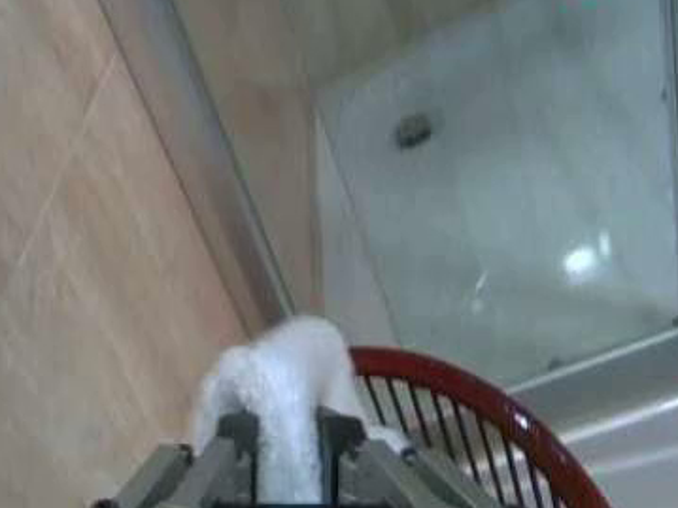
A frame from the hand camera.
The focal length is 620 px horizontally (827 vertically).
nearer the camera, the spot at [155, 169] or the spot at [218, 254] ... The spot at [155, 169]
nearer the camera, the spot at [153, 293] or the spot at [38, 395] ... The spot at [38, 395]
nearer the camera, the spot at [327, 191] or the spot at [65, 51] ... The spot at [65, 51]
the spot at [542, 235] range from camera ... 58 cm
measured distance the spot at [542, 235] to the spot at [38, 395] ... 44 cm
